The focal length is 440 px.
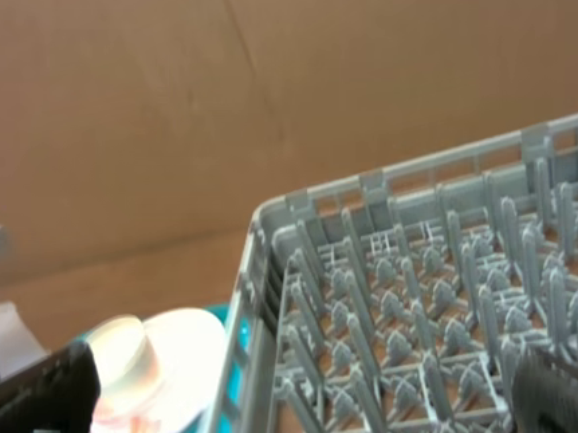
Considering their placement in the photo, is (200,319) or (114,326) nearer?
(114,326)

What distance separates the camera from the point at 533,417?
0.283 feet

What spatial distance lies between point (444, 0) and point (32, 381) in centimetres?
55.9

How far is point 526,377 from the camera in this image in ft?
0.290

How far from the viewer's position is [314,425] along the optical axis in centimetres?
34.6

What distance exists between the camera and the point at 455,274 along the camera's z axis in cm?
45.6

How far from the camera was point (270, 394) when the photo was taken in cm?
40.8

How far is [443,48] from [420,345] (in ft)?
1.184

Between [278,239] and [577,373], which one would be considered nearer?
[577,373]

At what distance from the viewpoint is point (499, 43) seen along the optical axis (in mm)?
518

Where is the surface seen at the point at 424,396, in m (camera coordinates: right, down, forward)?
(0.112, 0.148, 0.356)

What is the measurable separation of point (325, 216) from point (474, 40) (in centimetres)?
28.3

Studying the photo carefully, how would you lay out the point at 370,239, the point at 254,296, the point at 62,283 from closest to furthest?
the point at 254,296, the point at 370,239, the point at 62,283

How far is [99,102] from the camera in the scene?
643mm

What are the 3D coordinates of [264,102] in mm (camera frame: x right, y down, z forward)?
(-33, -159, 606)

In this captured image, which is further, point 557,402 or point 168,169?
point 168,169

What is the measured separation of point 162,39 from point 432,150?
39.8cm

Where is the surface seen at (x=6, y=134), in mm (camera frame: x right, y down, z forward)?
(-452, -131, 703)

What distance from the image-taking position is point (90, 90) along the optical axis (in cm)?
63.3

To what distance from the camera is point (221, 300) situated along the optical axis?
1.949ft

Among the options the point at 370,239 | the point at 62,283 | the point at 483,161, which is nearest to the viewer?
the point at 483,161

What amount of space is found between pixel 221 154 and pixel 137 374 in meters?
0.349

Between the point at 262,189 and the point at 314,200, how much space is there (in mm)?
168
